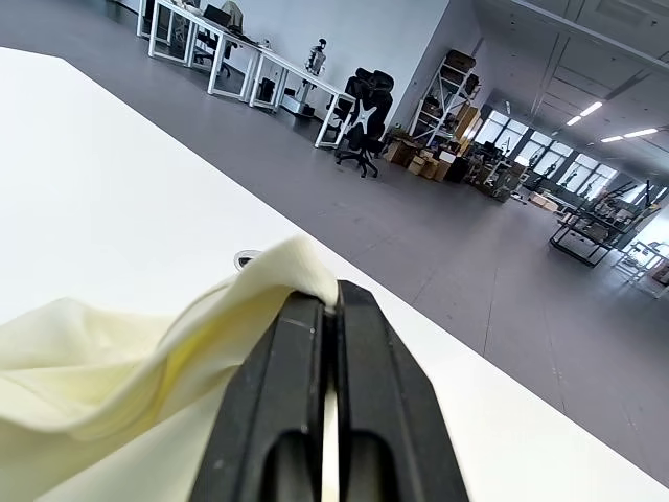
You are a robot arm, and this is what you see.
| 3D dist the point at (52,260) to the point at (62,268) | 0.013 m |
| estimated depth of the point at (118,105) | 0.627 m |
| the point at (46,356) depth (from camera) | 0.205 m |
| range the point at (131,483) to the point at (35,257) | 0.278 m |
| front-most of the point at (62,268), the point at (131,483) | the point at (131,483) |
